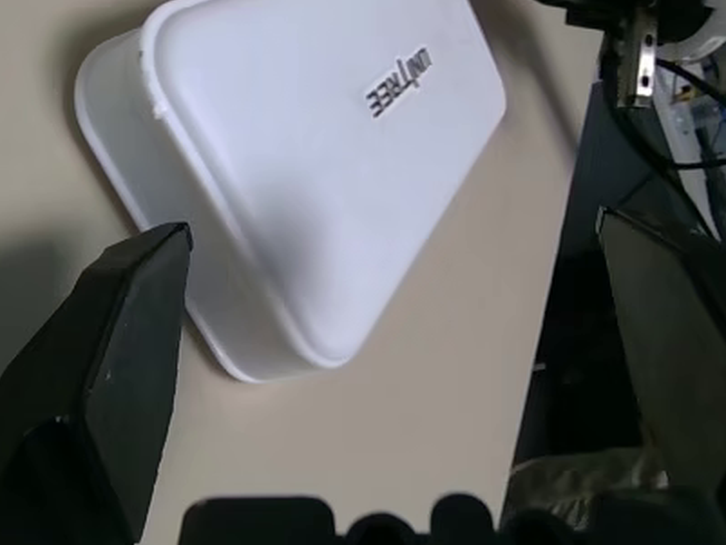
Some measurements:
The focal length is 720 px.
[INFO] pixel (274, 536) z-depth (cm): 6.3
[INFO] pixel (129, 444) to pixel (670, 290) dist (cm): 7.6
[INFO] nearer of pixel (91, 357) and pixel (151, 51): pixel (91, 357)
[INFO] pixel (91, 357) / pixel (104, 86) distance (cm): 7.0
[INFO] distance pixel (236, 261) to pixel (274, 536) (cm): 8.5
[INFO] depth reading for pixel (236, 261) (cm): 14.3
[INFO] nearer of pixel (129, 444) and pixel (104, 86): pixel (129, 444)
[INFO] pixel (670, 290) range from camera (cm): 9.9
